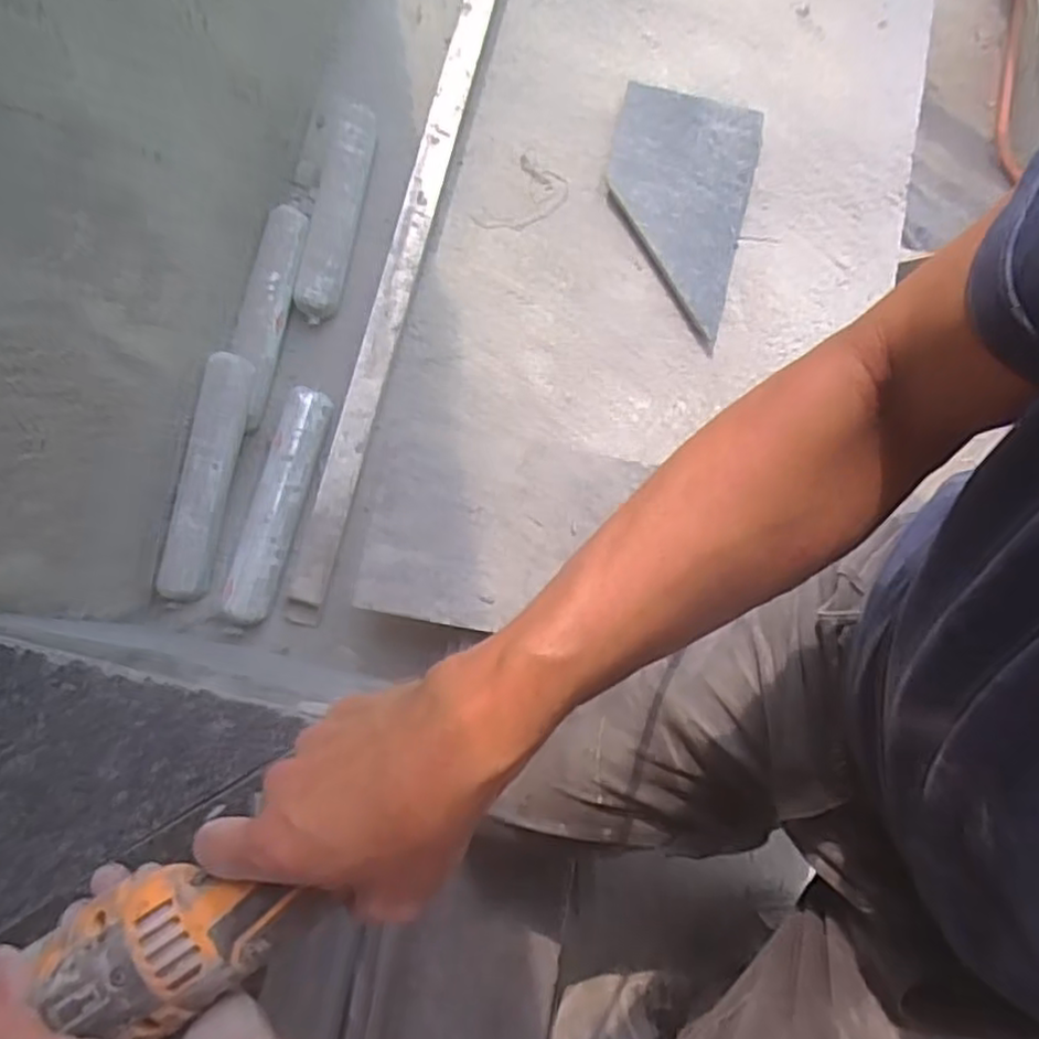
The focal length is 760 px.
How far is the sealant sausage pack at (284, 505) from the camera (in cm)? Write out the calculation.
Opposite edges: (315, 391), (237, 624)
Real size ≈ 26.7 cm
Apparent size = √((315 - 237)² + (624 - 391)²) = 246 px
Depth = focal length × real size / apparent size = 760 × 26.7 / 246 = 82.5 cm
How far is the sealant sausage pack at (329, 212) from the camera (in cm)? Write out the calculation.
Opposite edges: (353, 102), (318, 324)
Real size ≈ 25.7 cm
Apparent size = √((353 - 318)² + (324 - 102)²) = 225 px
Depth = focal length × real size / apparent size = 760 × 25.7 / 225 = 86.8 cm
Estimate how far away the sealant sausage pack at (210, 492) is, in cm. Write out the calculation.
Opposite edges: (235, 355), (177, 601)
Real size ≈ 26.7 cm
Apparent size = √((235 - 177)² + (601 - 355)²) = 253 px
Depth = focal length × real size / apparent size = 760 × 26.7 / 253 = 80.2 cm
